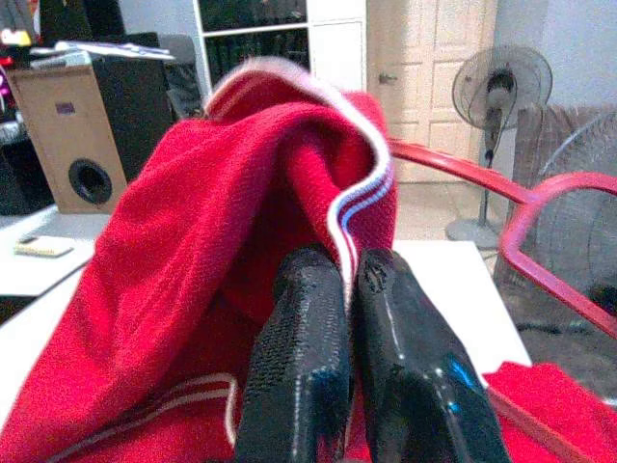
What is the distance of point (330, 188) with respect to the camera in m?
0.09

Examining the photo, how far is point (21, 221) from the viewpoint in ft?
3.11

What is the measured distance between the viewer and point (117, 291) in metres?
0.14

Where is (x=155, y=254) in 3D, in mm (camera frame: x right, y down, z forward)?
(-51, 8, 129)

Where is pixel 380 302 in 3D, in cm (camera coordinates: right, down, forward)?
(1.3, 1.3, 6.9)

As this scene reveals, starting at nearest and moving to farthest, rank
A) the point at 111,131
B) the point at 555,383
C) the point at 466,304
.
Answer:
the point at 555,383 < the point at 466,304 < the point at 111,131

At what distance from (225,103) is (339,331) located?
0.334 ft

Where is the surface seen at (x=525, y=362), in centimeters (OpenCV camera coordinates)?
(23.9, 14.5, 42.4)

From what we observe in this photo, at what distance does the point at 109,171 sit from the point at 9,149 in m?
0.26

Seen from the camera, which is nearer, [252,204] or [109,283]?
[252,204]

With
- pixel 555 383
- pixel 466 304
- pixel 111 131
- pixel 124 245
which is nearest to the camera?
pixel 124 245

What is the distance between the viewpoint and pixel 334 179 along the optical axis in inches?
3.75

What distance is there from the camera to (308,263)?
0.247 feet

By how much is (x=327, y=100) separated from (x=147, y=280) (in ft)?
0.27

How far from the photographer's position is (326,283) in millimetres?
72

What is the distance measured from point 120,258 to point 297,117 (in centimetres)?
8.8

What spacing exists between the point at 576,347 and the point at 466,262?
0.44 metres

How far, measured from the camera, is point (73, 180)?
937mm

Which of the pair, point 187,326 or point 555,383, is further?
point 555,383

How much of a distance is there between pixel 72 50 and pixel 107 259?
1000mm

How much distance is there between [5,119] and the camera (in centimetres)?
103.0

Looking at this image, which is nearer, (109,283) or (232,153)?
(232,153)

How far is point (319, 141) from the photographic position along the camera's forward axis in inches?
3.71
